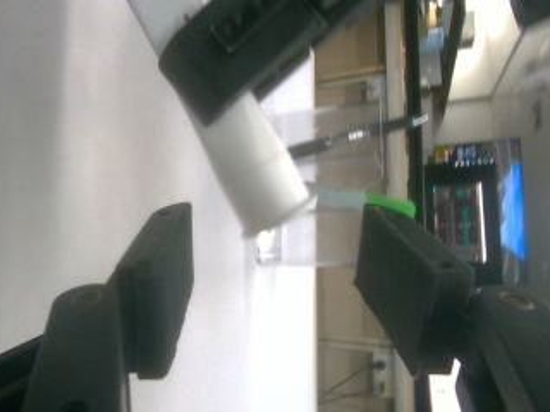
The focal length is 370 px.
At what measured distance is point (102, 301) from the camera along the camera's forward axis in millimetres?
61

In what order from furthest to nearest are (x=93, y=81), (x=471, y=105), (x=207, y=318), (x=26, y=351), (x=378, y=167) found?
(x=471, y=105) → (x=378, y=167) → (x=207, y=318) → (x=93, y=81) → (x=26, y=351)

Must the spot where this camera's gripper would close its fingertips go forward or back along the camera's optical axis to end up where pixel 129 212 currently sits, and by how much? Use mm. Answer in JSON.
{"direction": "forward", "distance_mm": 59}

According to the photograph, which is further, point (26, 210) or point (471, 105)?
point (471, 105)

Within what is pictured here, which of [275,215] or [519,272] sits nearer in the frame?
[275,215]

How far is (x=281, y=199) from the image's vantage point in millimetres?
109

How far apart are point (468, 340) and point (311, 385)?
16.91 inches

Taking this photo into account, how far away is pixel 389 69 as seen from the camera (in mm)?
1512

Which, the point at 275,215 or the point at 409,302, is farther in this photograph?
the point at 275,215

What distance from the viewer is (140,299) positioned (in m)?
0.067

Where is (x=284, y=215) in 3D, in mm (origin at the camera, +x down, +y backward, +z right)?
(3, -110, 2)

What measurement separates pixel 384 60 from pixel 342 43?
231 mm

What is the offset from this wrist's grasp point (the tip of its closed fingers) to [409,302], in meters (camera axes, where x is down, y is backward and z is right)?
(0.013, 0.035, 0.028)

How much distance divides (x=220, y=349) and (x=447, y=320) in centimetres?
20.3

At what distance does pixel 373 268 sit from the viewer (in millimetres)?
93

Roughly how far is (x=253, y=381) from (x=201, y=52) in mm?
267

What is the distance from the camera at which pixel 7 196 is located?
4.59 inches

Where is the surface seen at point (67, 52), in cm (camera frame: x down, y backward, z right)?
(-6.2, -14.2, -8.3)

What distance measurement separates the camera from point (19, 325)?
11.9cm

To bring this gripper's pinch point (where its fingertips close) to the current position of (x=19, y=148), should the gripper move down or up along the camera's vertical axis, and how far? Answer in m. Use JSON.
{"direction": "up", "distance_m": 0.027}

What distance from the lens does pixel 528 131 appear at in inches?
110.96

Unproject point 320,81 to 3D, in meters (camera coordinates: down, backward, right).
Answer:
(-0.597, -1.813, 0.214)

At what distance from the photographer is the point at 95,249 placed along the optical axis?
0.151 meters

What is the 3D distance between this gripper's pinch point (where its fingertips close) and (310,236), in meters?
0.185

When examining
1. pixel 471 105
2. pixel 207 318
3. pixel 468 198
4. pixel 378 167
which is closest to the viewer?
pixel 207 318

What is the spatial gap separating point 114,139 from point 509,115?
3484 mm
